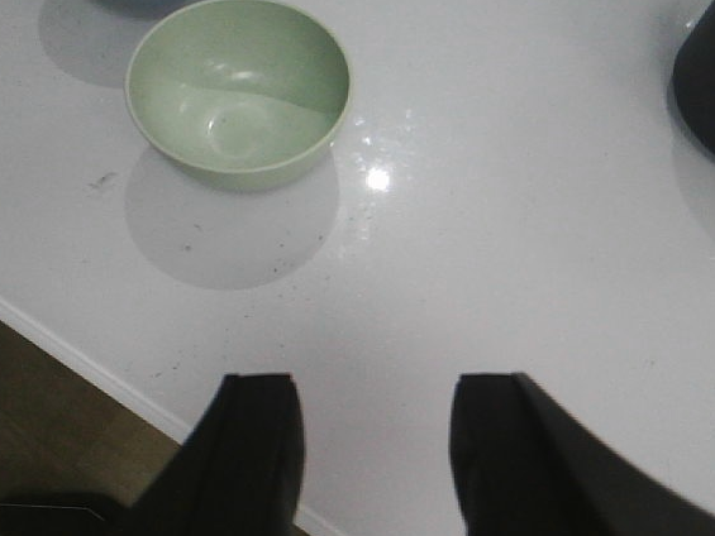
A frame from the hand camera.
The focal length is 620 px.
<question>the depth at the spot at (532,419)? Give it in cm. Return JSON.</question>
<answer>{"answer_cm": 9.8}</answer>
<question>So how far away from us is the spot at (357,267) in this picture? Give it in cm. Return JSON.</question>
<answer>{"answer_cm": 38.9}</answer>
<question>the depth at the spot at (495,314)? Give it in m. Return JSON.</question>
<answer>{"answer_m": 0.382}</answer>
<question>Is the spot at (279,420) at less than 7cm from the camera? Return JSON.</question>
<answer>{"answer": false}</answer>
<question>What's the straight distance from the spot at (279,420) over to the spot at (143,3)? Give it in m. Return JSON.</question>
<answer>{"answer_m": 0.423}</answer>
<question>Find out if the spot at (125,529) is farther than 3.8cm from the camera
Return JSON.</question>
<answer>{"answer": true}</answer>
